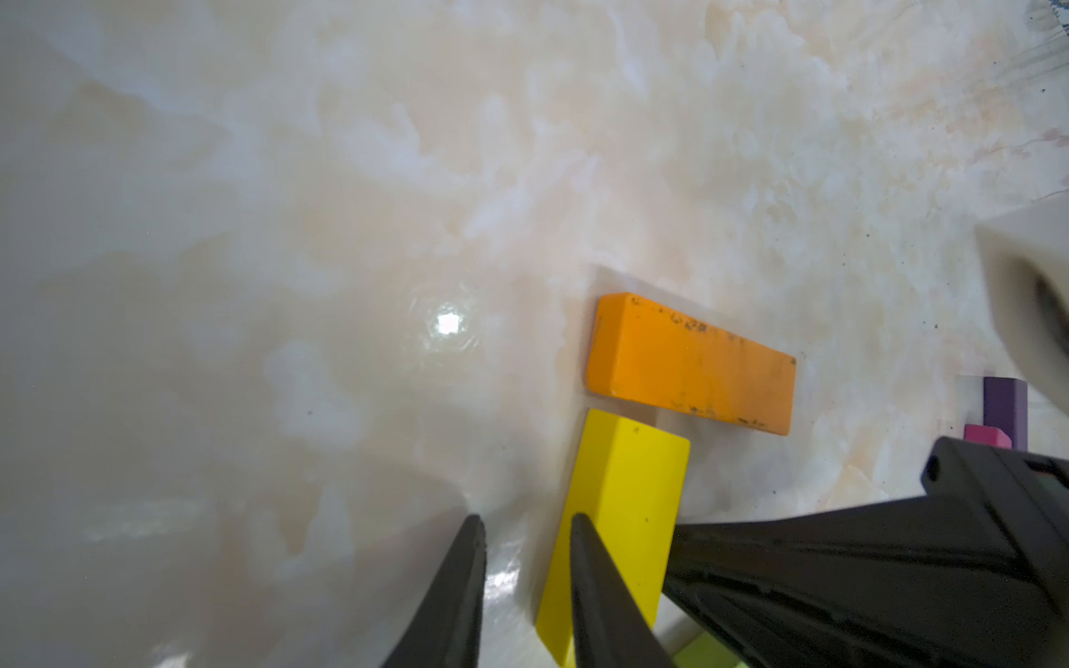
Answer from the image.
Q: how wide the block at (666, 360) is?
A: 2.7 cm
